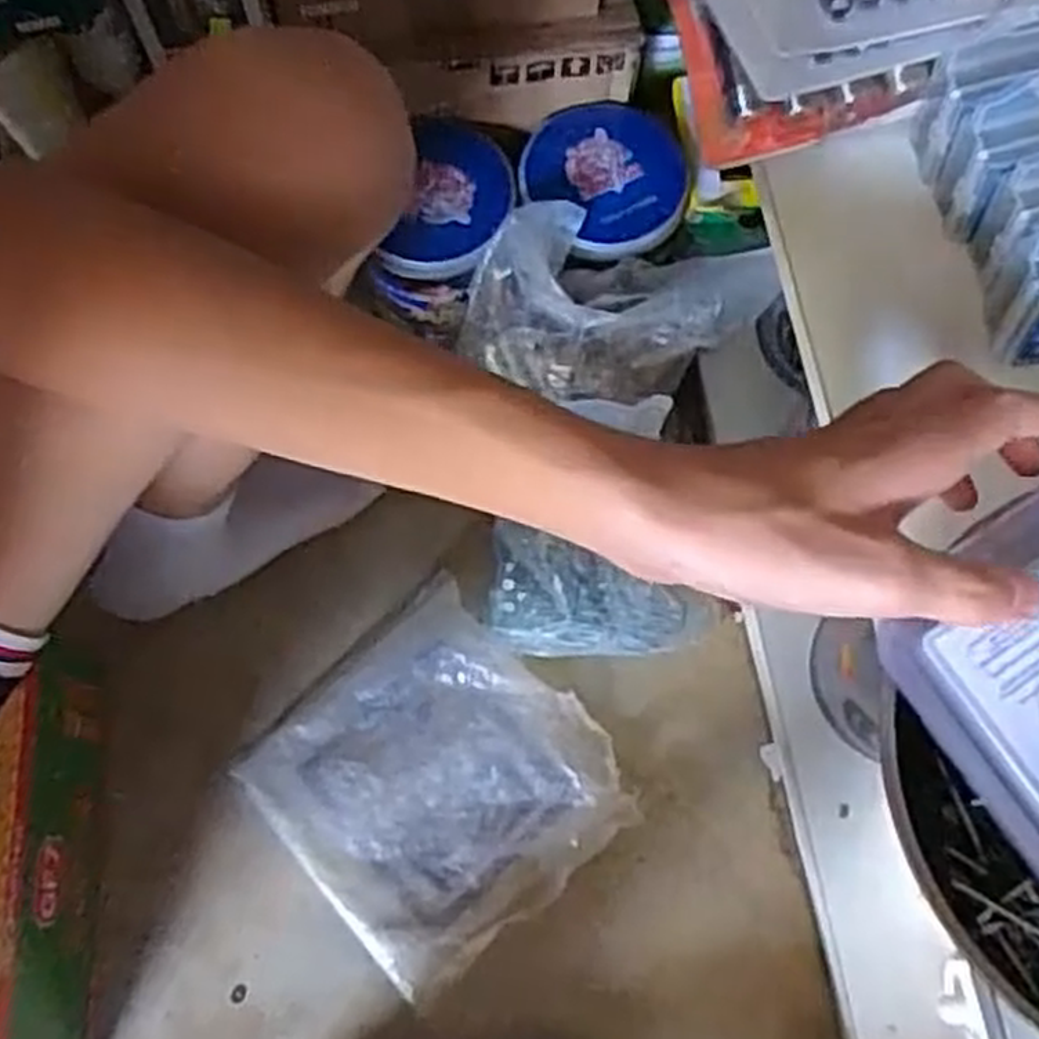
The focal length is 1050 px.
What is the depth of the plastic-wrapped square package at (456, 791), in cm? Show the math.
Edge pixels: (324, 899), (570, 692)
Real size: about 21.9 cm
Apparent size = sqrt((570 - 324)^2 + (899 - 692)^2) = 322 px
Distance = focal length * real size / apparent size = 1050 * 21.9 / 322 = 71.4 cm
